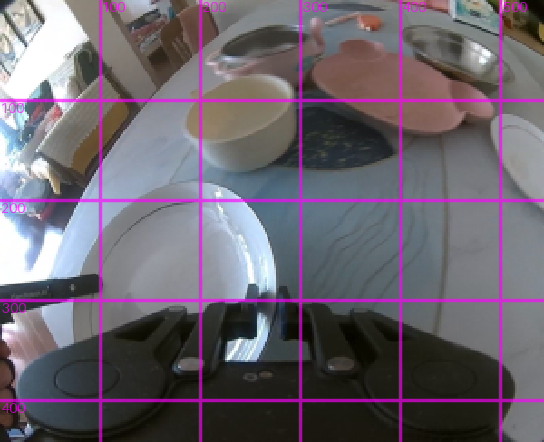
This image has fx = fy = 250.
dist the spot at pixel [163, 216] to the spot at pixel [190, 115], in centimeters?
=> approx. 11.6 centimetres
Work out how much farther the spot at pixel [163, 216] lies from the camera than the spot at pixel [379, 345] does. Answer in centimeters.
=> approx. 14.2 centimetres
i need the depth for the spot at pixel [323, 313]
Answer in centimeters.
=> approx. 8.7 centimetres
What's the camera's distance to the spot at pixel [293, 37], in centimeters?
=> approx. 29.6 centimetres
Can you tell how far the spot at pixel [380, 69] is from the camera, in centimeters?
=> approx. 28.5 centimetres
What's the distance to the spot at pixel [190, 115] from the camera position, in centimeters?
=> approx. 24.3 centimetres
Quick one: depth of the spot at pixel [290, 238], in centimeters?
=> approx. 21.3 centimetres
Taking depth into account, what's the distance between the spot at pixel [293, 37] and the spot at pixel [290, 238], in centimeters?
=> approx. 29.3 centimetres
